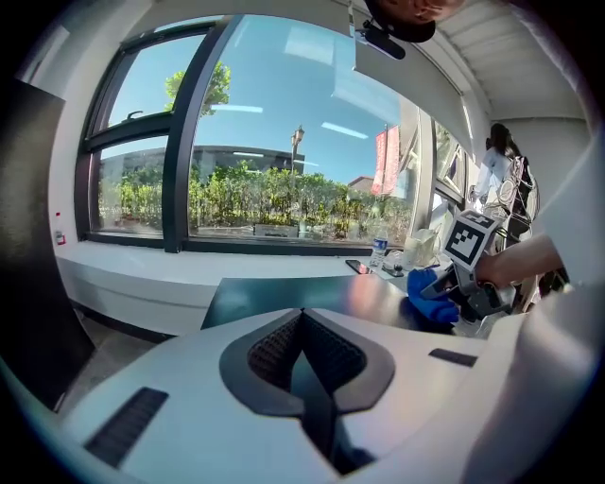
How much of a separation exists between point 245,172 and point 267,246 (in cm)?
40.9

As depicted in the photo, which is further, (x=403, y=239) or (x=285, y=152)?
(x=403, y=239)

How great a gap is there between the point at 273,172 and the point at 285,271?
52.1cm

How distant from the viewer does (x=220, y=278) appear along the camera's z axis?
45.3 centimetres

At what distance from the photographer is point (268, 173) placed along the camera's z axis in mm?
715

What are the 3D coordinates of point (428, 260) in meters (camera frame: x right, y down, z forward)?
(0.882, 0.144, 0.790)

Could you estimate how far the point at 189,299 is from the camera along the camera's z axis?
0.397 metres

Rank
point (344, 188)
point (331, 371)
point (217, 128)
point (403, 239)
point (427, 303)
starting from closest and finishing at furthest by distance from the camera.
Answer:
point (331, 371) → point (427, 303) → point (217, 128) → point (344, 188) → point (403, 239)

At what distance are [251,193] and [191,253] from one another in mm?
435

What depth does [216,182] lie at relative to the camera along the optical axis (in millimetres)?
659

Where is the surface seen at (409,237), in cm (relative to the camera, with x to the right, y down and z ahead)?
(62.3, -1.1, 70.4)

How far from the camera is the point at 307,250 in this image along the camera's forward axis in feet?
2.569

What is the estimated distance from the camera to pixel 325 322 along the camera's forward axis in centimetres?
8.3

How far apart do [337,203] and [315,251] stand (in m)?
0.334

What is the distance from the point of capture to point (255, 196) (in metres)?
0.729

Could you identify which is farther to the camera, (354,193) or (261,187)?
(354,193)

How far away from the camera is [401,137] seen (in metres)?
0.858
